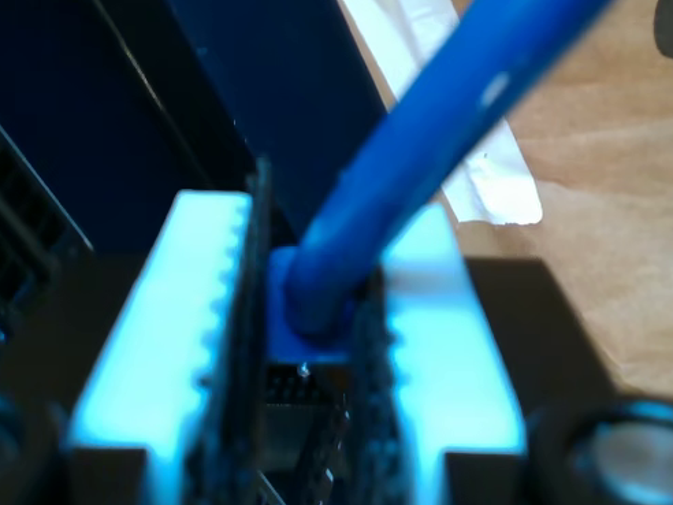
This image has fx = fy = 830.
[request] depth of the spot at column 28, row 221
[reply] 29.8 centimetres.
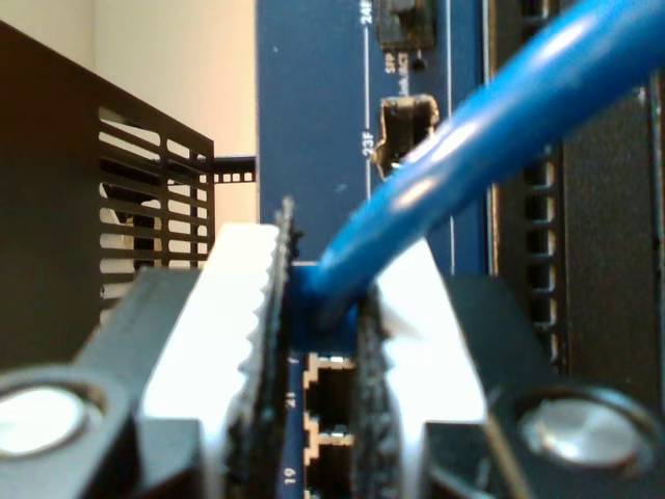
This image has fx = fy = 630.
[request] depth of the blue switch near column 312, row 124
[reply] 14.2 centimetres.
